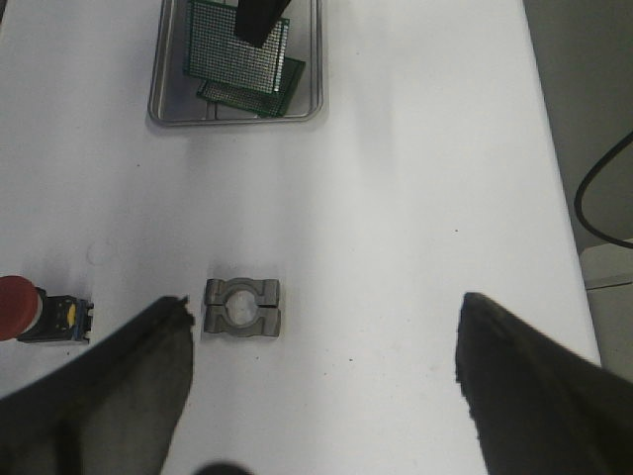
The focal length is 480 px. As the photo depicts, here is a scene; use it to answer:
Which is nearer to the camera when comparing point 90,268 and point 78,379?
point 78,379

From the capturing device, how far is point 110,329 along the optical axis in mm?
353

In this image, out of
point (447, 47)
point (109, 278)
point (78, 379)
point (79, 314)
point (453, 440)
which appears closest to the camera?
point (78, 379)

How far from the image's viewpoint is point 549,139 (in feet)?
1.254

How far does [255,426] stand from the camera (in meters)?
0.324

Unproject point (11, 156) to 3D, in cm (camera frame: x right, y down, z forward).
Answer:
(-25.6, -4.9, 41.0)

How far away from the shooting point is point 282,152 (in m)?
0.394

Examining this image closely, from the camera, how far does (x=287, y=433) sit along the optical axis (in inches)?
12.65

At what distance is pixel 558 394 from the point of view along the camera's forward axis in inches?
2.87

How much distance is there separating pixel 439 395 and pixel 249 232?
0.581ft

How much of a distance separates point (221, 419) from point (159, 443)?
0.252 meters

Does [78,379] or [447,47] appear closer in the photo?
[78,379]

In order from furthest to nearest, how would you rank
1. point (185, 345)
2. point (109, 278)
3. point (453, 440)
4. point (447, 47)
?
point (447, 47) > point (109, 278) > point (453, 440) > point (185, 345)

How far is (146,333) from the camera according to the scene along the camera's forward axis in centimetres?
9.0

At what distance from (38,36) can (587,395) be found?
523 mm

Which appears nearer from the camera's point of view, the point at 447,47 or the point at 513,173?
the point at 513,173

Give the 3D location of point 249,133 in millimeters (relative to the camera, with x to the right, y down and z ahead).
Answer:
(-56, -68, 403)

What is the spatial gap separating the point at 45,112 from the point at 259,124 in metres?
0.189

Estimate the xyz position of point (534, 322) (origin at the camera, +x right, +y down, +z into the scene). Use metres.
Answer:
(0.148, 0.073, 0.333)

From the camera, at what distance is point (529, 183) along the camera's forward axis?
0.369 m

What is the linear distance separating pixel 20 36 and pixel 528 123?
0.460 meters

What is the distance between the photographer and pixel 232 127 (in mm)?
406

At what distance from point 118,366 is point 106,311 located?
30.7 centimetres
